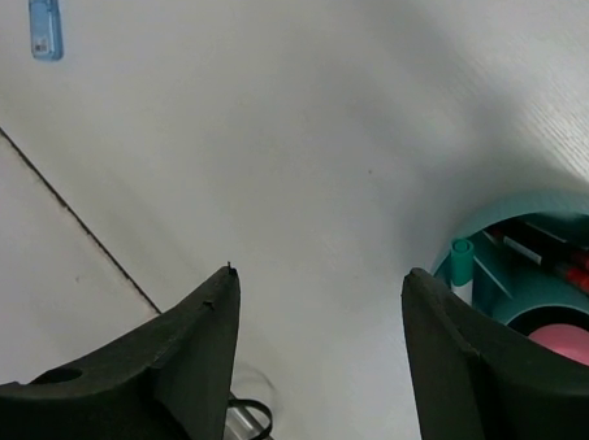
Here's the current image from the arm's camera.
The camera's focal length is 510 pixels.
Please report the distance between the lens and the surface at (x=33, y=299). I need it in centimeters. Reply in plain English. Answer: The distance between the lens and the surface at (x=33, y=299) is 53.8 cm.
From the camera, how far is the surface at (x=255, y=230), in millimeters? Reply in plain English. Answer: Looking through the camera, the surface at (x=255, y=230) is about 431 mm away.
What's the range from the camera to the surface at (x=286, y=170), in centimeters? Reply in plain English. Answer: The distance from the camera to the surface at (x=286, y=170) is 40.9 cm.
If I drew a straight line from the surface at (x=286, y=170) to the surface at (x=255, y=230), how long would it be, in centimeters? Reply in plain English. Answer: The direct distance between the surface at (x=286, y=170) and the surface at (x=255, y=230) works out to 5.9 cm.
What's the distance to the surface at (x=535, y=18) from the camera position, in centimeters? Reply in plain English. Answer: The z-distance from the camera to the surface at (x=535, y=18) is 32.1 cm.
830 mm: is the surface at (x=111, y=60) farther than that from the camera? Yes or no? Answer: no
